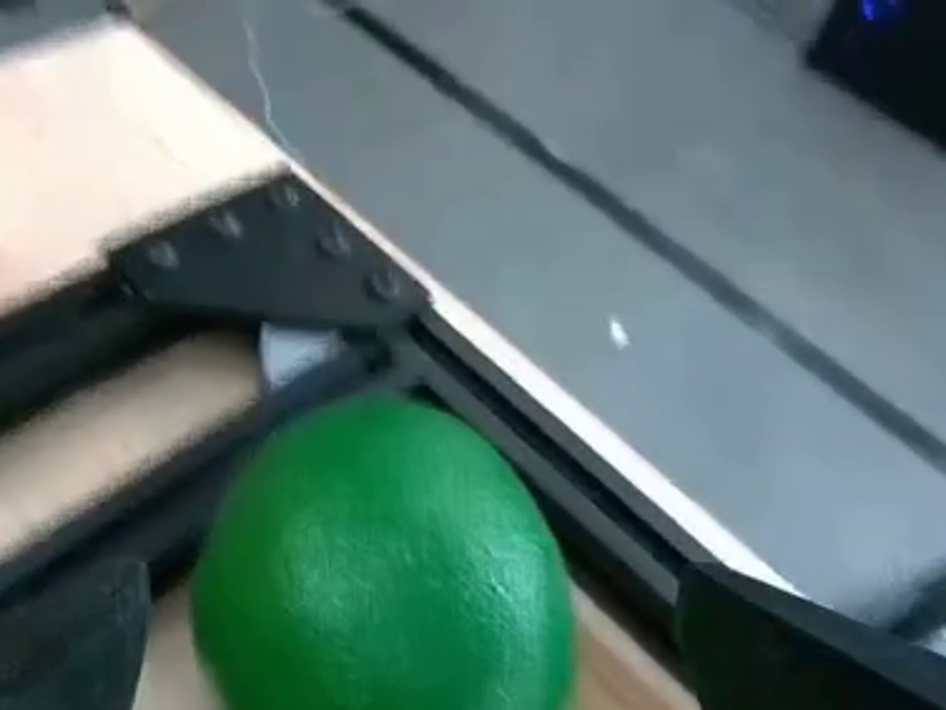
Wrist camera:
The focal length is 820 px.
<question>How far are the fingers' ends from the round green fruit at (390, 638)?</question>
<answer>~1.6 cm</answer>
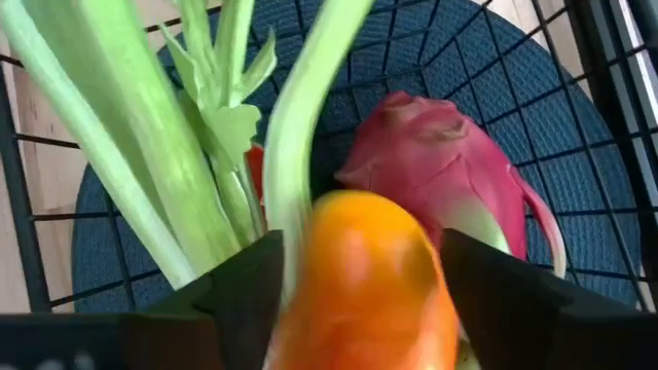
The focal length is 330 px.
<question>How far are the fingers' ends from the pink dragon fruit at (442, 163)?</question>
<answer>~5.4 cm</answer>
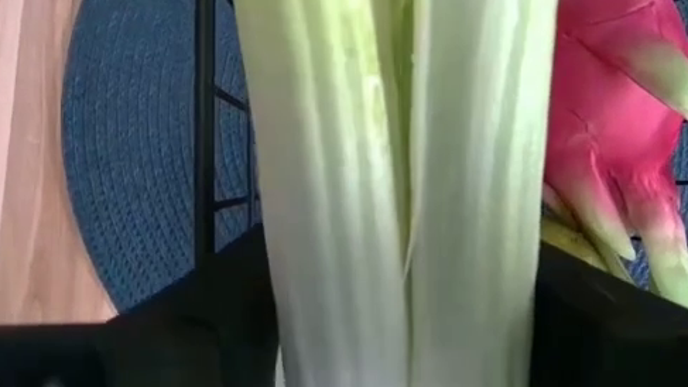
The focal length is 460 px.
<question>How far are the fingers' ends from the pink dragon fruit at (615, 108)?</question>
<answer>~11.5 cm</answer>
